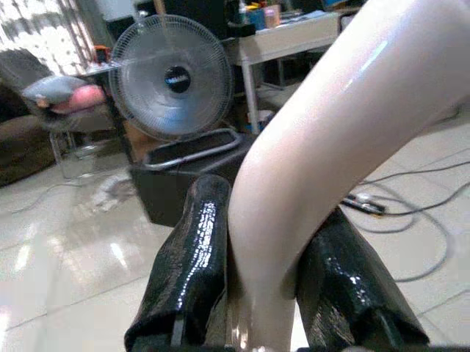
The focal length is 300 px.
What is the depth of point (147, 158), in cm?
117.3
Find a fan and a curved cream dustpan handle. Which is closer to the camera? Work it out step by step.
Fan: pixel (170, 82), depth ≈ 102.7 cm
Curved cream dustpan handle: pixel (393, 71), depth ≈ 7.6 cm
Depths: 7.6 < 102.7
Closer: curved cream dustpan handle
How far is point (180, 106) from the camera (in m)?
1.06
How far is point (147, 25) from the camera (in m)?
0.98
